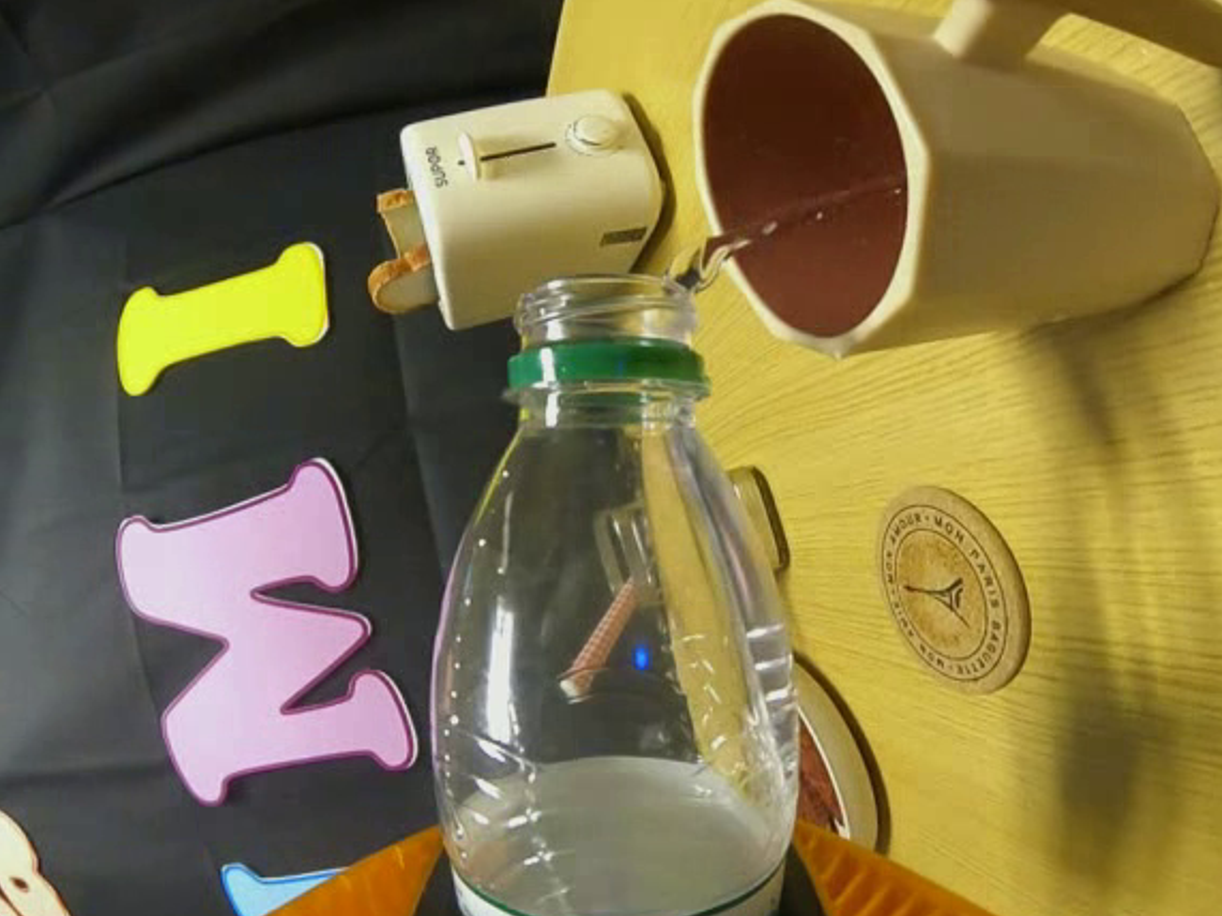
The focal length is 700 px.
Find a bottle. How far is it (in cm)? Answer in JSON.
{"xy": [615, 711], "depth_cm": 9.6}
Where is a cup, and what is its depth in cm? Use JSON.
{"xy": [966, 187], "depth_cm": 8.2}
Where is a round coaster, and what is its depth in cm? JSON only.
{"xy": [946, 572], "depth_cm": 27.8}
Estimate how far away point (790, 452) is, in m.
0.406
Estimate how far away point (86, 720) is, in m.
0.591
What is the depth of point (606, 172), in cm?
36.4
